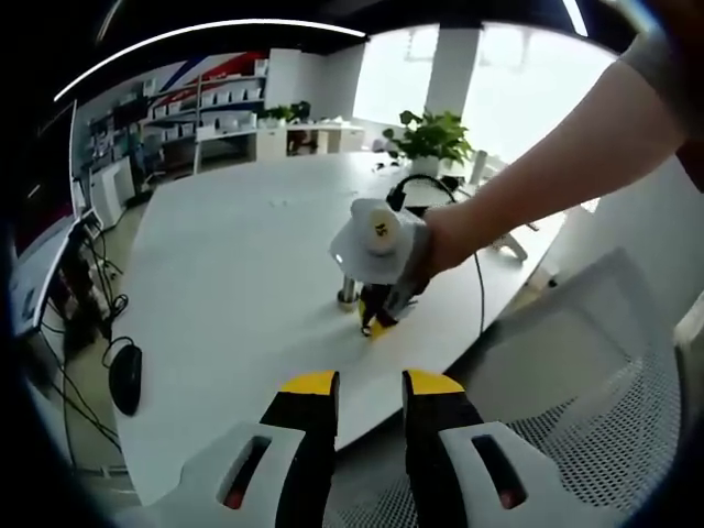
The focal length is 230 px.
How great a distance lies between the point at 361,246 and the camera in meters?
0.198

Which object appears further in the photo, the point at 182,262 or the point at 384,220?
the point at 182,262

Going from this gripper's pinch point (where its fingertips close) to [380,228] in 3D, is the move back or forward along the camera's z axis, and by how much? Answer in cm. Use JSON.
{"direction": "forward", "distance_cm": 5.4}

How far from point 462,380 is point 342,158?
46.48 inches

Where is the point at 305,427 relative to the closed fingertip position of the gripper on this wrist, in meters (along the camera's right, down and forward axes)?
(-0.019, 0.005, -0.059)

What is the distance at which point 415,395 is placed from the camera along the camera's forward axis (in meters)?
0.087

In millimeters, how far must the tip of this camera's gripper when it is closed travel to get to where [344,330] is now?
212

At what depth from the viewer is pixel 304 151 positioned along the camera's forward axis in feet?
12.295

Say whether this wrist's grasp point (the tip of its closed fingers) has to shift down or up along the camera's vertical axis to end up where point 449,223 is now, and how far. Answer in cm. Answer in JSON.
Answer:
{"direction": "up", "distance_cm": 9.4}

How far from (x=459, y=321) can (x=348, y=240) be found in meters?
0.267

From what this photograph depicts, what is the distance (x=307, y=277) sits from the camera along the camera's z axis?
1.333ft

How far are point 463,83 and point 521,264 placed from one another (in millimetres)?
2708

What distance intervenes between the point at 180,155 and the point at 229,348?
17.841 ft

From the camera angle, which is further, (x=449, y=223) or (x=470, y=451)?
(x=449, y=223)

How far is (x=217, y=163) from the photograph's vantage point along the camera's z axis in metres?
3.373

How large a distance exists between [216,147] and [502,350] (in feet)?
17.704

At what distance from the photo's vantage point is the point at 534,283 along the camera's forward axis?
159.7 centimetres

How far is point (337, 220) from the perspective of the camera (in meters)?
0.589

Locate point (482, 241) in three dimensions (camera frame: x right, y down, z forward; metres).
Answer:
(0.116, -0.027, 0.214)

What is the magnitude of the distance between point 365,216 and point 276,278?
10.67 inches

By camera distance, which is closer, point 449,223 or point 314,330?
point 449,223

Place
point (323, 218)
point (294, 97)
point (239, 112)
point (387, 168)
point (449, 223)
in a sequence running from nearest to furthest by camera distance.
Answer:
point (449, 223)
point (323, 218)
point (387, 168)
point (239, 112)
point (294, 97)

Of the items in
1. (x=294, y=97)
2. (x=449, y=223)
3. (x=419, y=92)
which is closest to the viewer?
(x=449, y=223)

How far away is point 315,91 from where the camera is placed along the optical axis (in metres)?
4.201

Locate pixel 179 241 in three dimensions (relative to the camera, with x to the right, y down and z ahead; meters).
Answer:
(-0.459, -0.066, 0.433)

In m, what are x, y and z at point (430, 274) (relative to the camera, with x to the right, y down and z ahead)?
(0.069, 0.006, 0.245)

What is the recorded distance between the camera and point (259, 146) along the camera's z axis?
8.143 feet
